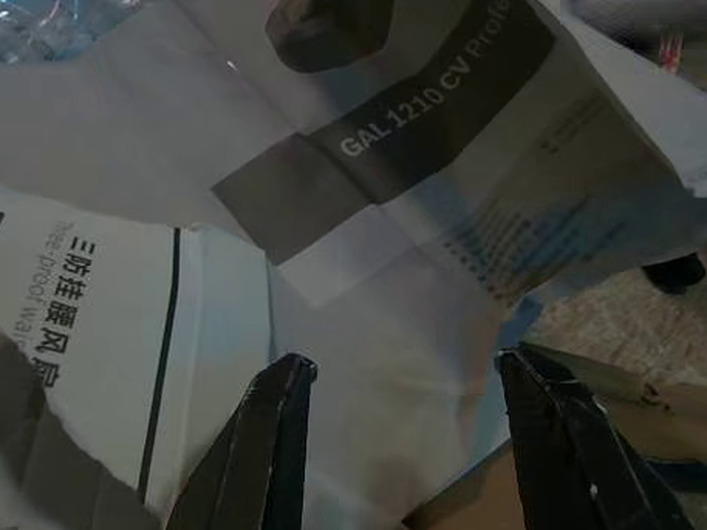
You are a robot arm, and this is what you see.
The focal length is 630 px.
Would point (195, 181) be farther from the viewpoint than point (399, 348)? Answer yes or no. yes
What is the direct line distance between point (475, 48) and point (187, 314)? That's roughly 4.9 inches.
Let me know the depth of point (464, 76). The camera is 8.0 inches from point (464, 76).
